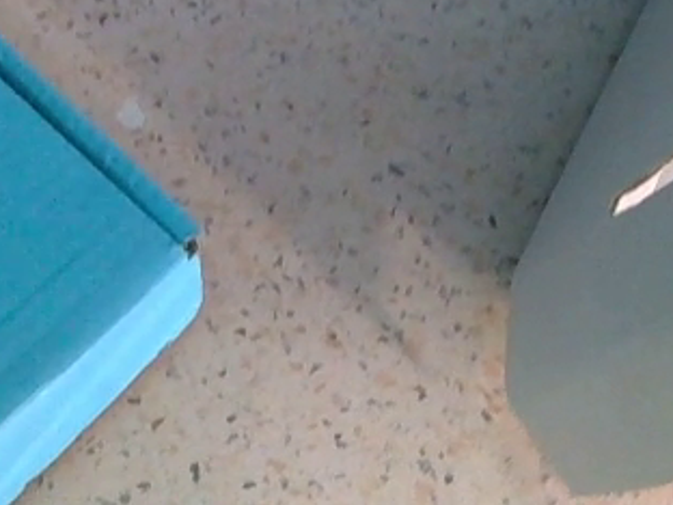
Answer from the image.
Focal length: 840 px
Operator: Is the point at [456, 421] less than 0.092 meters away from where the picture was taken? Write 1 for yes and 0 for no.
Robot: 0
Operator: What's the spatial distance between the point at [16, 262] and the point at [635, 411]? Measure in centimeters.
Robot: 13 centimeters
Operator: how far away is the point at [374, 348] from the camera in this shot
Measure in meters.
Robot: 0.21 meters
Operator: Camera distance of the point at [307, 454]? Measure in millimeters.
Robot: 200 millimeters
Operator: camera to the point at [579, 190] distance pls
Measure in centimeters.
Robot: 22 centimeters
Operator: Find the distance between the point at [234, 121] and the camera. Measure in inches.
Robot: 9 inches
